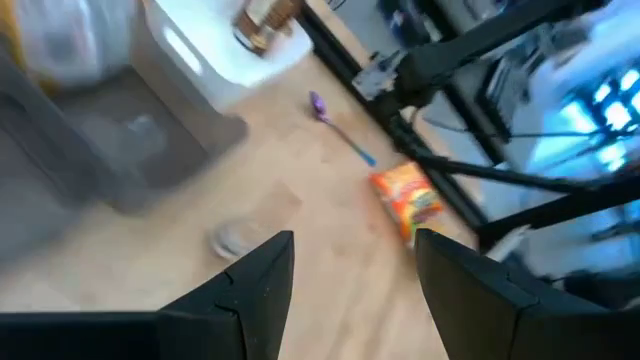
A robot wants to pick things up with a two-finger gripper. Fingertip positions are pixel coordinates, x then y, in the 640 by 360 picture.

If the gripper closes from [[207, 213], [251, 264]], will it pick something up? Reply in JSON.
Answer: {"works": true}

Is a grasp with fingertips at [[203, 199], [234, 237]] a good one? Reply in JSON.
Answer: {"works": false, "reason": "finger_hits_object"}

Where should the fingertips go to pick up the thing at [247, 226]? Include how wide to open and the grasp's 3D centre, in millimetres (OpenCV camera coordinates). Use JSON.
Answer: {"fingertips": [[214, 220], [244, 258]], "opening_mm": 51, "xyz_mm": [-97, 59, 338]}

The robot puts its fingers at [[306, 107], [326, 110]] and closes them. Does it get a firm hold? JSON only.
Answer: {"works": true}

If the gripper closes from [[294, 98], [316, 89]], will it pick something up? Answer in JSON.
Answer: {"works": false, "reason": "slips"}

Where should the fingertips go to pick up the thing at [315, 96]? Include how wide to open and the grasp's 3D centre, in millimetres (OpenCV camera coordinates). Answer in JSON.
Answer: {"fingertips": [[305, 113], [326, 103]], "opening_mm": 63, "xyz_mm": [-11, -127, 549]}

